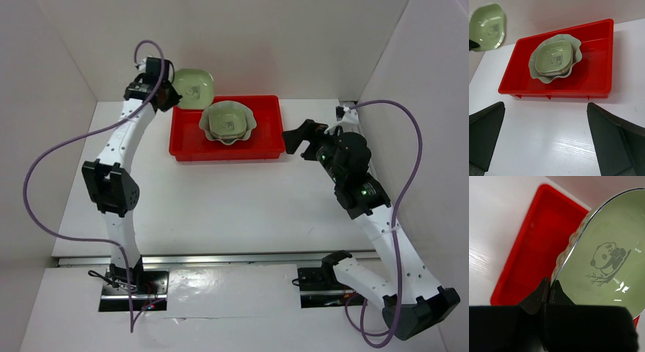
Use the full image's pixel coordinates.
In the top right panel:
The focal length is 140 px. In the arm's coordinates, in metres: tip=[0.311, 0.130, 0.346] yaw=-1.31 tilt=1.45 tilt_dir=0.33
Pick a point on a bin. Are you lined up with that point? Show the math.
Bin: at (595, 73)
Spot straight below the gripper: (602, 150)
Gap right in the picture ≈ 0.019 m (as if seen from straight overhead; perspective puts the point's pixel left of the landing spot)
Gap up in the picture ≈ 0.252 m
Picture right, in the arm's axes = (cos(yaw), sin(yaw)) = (cos(-1.31), sin(-1.31)) = (0.258, -0.966)
Picture up, in the arm's axes = (-sin(yaw), cos(yaw)) = (0.966, 0.258)
Move = gap right * picture right + gap up * picture up = 0.019 * (0.258, -0.966) + 0.252 * (0.966, 0.258) = (0.248, 0.047) m
New position = tip + move = (0.311, 0.130) + (0.248, 0.047) = (0.559, 0.177) m
Length of the move = sqrt(0.248^2 + 0.047^2) = 0.252 m
Lined up (within 0.02 m)? 0.252 >= 0.02, so no
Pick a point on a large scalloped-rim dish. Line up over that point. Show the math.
Large scalloped-rim dish: at (577, 55)
Spot straight below the gripper: (602, 150)
Gap right in the picture ≈ -0.025 m
Gap up in the picture ≈ 0.310 m
Picture right, in the arm's axes = (cos(yaw), sin(yaw)) = (cos(-1.31), sin(-1.31)) = (0.258, -0.966)
Picture up, in the arm's axes = (-sin(yaw), cos(yaw)) = (0.966, 0.258)
Move = gap right * picture right + gap up * picture up = -0.025 * (0.258, -0.966) + 0.310 * (0.966, 0.258) = (0.293, 0.104) m
New position = tip + move = (0.311, 0.130) + (0.293, 0.104) = (0.604, 0.234) m
Length of the move = sqrt(0.293^2 + 0.104^2) = 0.311 m
Lined up already (within 0.02 m)? 0.311 >= 0.02, so no
